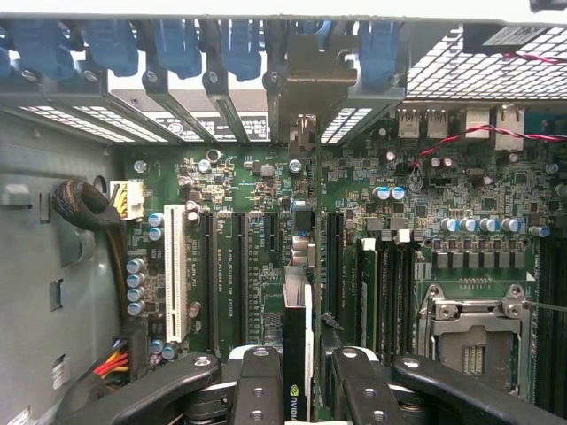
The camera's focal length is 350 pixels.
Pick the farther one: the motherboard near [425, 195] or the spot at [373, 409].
The motherboard near [425, 195] is more distant.
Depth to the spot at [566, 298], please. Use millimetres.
I'd estimate 232 mm.
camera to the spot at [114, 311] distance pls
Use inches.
It's about 8.8 in away.
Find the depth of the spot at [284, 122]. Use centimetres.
Approximately 16.0 cm.
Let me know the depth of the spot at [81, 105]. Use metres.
The depth is 0.128 m.
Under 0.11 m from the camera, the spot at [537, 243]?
no
